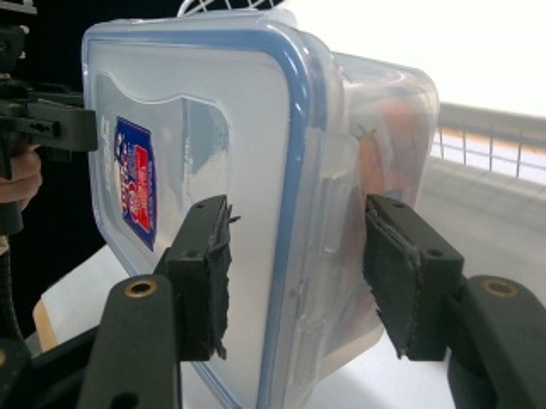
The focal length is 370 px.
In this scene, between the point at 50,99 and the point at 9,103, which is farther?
the point at 50,99

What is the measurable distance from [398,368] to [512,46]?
1.261ft

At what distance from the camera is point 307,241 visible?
0.290ft

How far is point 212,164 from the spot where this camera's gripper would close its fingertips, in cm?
3.5

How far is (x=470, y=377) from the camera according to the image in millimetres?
64

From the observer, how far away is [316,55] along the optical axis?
0.08 metres

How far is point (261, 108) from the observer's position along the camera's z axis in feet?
0.30

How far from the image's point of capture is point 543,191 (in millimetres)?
335

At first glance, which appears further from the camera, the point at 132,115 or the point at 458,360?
the point at 132,115

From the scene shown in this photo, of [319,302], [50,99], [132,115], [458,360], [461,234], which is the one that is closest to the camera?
[458,360]

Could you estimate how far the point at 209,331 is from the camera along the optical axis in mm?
71

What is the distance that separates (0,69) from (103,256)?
1.104ft

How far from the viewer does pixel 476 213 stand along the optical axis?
344 mm

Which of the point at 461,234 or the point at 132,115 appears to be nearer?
the point at 132,115

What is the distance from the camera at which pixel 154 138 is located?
175 millimetres

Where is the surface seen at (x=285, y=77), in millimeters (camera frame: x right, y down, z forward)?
(3, -29, 84)

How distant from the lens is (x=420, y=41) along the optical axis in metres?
0.50

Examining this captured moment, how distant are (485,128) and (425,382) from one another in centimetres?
24.2

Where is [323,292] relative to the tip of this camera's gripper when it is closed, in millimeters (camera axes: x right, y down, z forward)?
(6, 16, -18)

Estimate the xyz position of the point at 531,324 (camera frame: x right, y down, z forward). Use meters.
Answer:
(0.041, 0.019, 0.059)

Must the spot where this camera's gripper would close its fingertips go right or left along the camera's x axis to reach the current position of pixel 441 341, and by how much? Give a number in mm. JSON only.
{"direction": "right", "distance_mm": 27}

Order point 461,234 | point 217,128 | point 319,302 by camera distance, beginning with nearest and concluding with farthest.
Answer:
point 319,302 → point 217,128 → point 461,234

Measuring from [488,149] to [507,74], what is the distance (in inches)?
4.99

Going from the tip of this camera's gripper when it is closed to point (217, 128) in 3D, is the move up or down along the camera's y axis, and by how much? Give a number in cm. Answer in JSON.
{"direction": "up", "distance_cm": 3.0}

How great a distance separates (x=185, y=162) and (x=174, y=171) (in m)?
0.01

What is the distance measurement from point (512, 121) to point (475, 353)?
0.35m

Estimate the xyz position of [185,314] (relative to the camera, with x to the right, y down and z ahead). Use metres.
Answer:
(-0.016, 0.020, 0.069)
